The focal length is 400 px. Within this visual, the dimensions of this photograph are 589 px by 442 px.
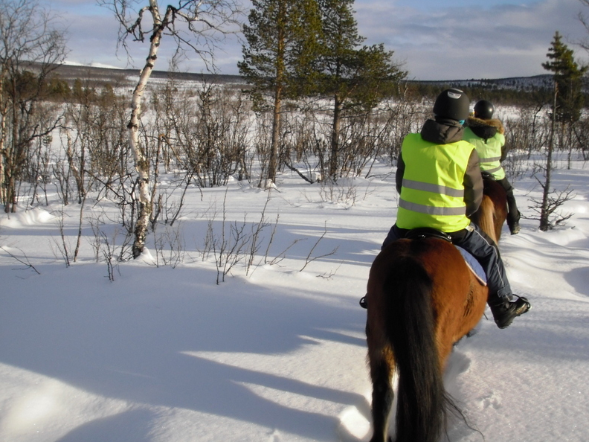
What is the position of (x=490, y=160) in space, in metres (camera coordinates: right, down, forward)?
(2.27, -0.70, 4.58)

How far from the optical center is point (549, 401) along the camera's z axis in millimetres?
2285

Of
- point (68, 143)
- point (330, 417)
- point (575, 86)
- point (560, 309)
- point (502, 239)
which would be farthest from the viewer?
point (575, 86)

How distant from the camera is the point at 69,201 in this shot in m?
10.4

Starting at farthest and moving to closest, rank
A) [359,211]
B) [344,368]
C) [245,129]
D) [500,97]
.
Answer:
1. [500,97]
2. [245,129]
3. [359,211]
4. [344,368]

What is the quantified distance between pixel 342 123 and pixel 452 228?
1757 cm

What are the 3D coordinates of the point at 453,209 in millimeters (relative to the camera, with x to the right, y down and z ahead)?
(978, -71, 2440)

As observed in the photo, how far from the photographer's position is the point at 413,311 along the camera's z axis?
72.3 inches

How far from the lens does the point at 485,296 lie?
2564 mm

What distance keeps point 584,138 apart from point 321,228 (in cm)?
2043

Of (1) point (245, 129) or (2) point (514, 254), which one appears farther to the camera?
(1) point (245, 129)

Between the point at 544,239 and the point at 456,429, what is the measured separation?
5.20 m

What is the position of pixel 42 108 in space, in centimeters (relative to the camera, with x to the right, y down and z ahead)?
(-902, -404, 1420)

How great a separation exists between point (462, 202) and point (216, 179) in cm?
1144

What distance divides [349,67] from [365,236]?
13129 mm

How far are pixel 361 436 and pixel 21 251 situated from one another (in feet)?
17.5

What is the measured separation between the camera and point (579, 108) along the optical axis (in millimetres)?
24341

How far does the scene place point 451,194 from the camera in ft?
7.93

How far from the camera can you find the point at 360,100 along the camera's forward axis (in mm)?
17353

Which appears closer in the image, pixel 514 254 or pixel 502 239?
pixel 514 254

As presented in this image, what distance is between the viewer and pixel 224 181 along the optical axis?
13284 mm

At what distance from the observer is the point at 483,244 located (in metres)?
2.61

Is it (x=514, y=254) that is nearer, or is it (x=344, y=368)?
(x=344, y=368)
